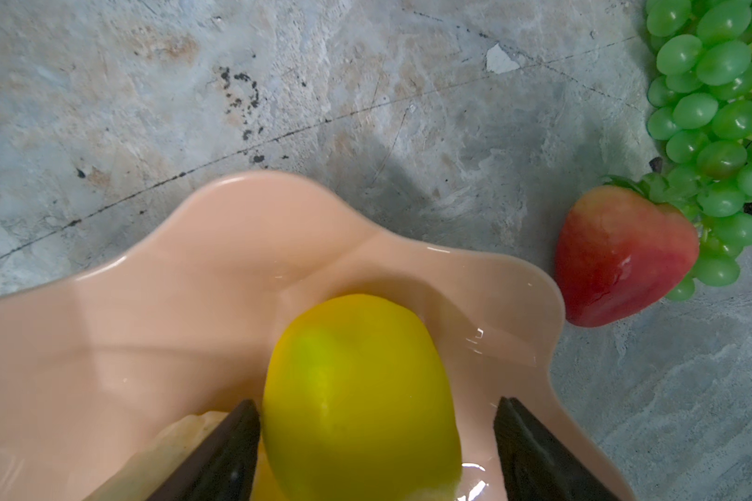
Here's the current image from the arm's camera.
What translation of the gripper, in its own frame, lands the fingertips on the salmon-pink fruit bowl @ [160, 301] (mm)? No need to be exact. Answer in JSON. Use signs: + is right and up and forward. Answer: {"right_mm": -68, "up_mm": 25, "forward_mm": 20}
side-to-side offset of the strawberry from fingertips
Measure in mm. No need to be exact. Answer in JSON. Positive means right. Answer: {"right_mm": 115}
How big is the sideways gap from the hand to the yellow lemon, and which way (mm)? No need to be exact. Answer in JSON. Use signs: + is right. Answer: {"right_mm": -6}
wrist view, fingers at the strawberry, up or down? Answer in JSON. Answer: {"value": "up"}
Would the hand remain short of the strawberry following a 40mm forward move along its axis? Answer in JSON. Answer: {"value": true}
